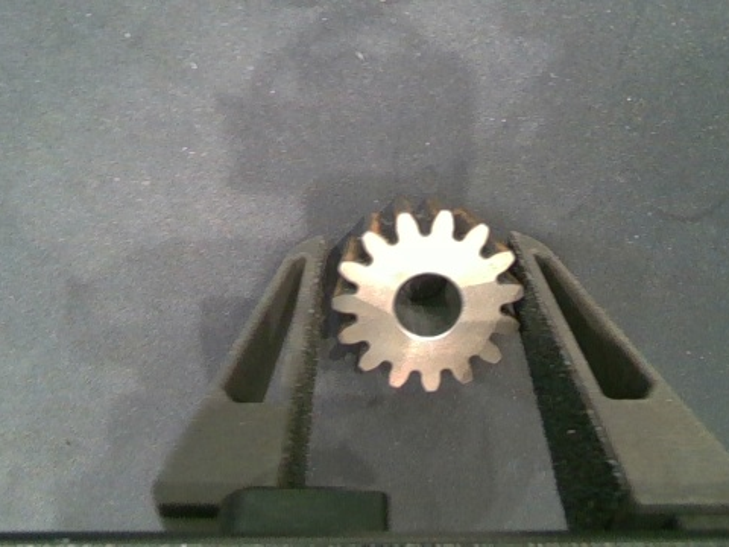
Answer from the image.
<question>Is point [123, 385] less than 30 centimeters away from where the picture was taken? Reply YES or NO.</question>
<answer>YES.</answer>
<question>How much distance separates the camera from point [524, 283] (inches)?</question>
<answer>That's 4.1 inches.</answer>
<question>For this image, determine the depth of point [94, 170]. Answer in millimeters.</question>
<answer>About 124 millimeters.</answer>
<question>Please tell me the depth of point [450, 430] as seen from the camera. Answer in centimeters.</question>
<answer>It's roughly 14.5 centimeters from the lens.</answer>
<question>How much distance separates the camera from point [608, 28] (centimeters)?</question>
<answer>11.2 centimeters.</answer>
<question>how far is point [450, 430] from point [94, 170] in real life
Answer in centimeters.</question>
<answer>Just about 12.0 centimeters.</answer>
